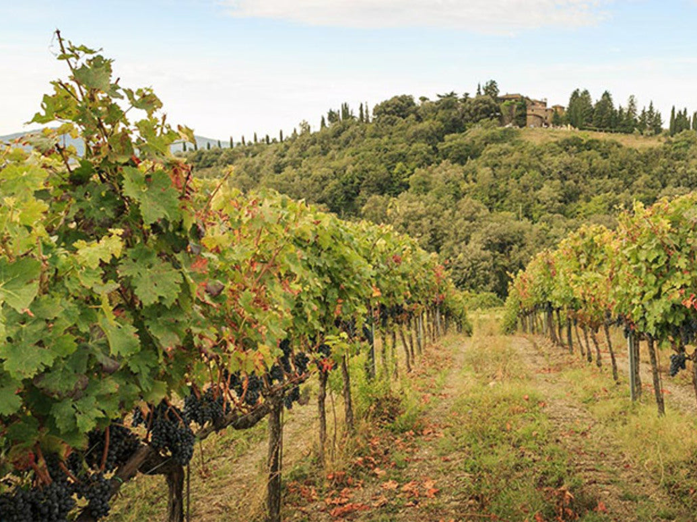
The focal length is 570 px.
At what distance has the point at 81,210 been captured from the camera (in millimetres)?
2600

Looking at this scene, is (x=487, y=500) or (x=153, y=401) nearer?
(x=153, y=401)

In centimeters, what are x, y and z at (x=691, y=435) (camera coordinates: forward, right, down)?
(807, 491, 250)

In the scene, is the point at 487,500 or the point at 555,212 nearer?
the point at 487,500

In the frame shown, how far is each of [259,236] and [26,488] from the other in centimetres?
226

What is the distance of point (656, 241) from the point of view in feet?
27.2

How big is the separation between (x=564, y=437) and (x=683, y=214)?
399cm

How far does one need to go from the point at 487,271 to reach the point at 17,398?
5383 cm

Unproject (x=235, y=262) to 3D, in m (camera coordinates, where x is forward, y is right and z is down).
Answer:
(3.90, -0.78, 0.01)

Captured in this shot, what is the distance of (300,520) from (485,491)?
86.0 inches

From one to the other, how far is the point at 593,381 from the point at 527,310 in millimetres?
20442

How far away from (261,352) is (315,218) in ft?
8.90

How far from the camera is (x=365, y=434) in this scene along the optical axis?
8998 mm

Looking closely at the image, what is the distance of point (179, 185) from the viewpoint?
263 centimetres

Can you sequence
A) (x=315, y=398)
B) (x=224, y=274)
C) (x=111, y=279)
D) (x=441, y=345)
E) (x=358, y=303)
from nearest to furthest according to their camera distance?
(x=111, y=279)
(x=224, y=274)
(x=358, y=303)
(x=315, y=398)
(x=441, y=345)

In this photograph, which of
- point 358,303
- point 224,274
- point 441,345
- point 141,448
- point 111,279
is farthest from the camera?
point 441,345

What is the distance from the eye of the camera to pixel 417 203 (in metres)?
66.0

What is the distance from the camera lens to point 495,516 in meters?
6.09

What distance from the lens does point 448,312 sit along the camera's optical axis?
32070mm

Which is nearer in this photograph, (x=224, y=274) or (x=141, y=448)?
(x=141, y=448)

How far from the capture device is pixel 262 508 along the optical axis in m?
6.31

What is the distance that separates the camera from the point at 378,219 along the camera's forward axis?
70.3 m

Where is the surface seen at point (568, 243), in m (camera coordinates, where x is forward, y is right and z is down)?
(16.42, 6.38, -0.52)
